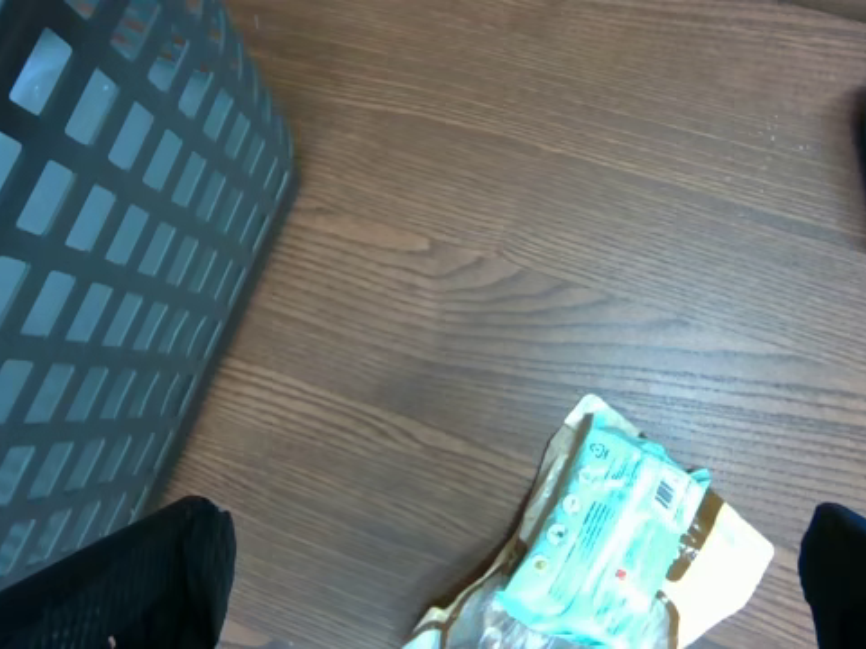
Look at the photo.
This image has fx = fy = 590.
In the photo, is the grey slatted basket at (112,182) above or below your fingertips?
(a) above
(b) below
a
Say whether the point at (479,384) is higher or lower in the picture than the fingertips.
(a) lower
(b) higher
b
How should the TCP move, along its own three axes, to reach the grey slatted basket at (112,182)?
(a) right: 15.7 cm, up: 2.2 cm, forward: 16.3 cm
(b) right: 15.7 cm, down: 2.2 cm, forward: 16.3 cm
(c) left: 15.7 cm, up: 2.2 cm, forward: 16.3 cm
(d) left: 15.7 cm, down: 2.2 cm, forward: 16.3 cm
c
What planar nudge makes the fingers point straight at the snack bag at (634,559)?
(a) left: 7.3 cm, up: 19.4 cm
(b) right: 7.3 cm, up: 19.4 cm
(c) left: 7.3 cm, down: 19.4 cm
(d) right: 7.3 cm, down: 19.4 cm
d
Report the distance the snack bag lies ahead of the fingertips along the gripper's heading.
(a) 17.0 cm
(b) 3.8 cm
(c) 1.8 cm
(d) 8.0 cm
a
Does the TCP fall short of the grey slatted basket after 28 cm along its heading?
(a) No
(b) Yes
a
